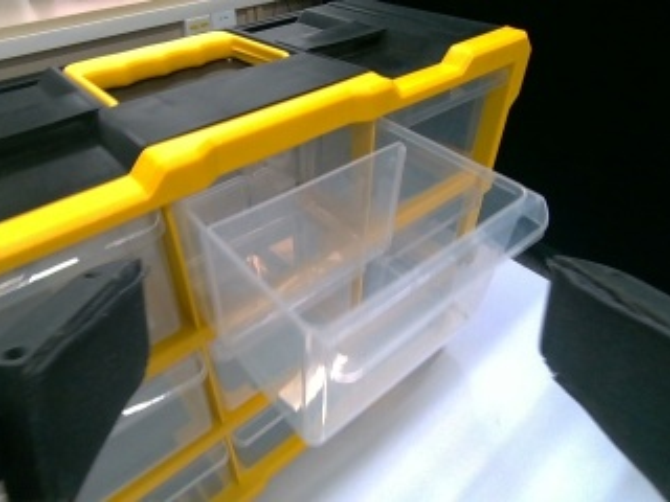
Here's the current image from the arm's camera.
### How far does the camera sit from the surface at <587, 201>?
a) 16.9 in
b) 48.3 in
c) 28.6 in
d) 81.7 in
b

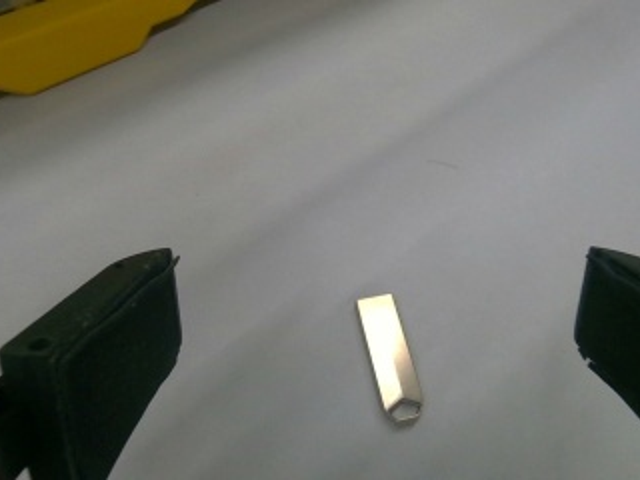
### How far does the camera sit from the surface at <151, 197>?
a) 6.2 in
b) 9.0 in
a

